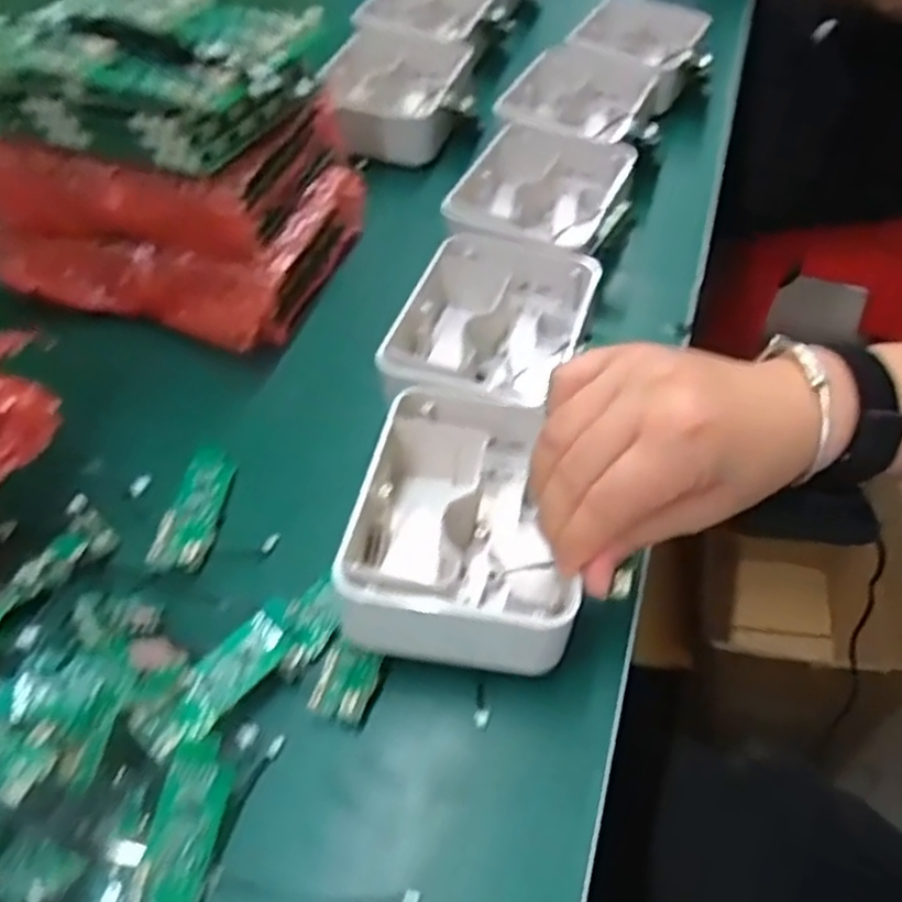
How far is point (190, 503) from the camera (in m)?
0.372
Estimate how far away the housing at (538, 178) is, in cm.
53.1
